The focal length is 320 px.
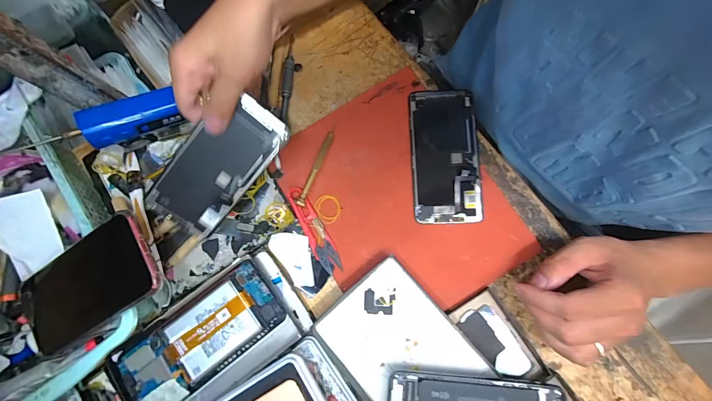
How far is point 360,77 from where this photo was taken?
388mm

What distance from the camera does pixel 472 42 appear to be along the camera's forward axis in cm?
45.8

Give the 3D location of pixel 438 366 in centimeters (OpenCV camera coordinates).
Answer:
(8.1, 16.1, 31.1)

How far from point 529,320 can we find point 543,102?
8.55 inches

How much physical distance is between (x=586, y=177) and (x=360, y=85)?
26.4cm

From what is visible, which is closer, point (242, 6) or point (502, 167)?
point (242, 6)

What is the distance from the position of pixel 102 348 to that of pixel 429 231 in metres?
0.321

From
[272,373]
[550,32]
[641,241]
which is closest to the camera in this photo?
[550,32]

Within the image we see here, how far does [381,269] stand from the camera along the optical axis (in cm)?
32.7

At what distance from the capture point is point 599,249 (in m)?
0.286

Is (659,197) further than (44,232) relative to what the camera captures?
No

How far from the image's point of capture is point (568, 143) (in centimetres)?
30.5

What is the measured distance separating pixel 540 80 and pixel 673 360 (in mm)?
302

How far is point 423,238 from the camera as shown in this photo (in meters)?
0.348

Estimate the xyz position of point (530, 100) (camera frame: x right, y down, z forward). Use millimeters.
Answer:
(169, -98, 310)

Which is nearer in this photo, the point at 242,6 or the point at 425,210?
the point at 242,6

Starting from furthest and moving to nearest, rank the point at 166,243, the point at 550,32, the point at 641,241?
1. the point at 166,243
2. the point at 641,241
3. the point at 550,32

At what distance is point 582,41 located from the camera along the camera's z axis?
0.228m

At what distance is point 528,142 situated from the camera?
35.0 cm

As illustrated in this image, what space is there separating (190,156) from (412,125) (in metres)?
0.238

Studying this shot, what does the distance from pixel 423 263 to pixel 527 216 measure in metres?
0.125

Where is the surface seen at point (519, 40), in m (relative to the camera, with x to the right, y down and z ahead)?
(0.135, -0.132, 0.265)

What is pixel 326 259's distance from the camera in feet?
1.130
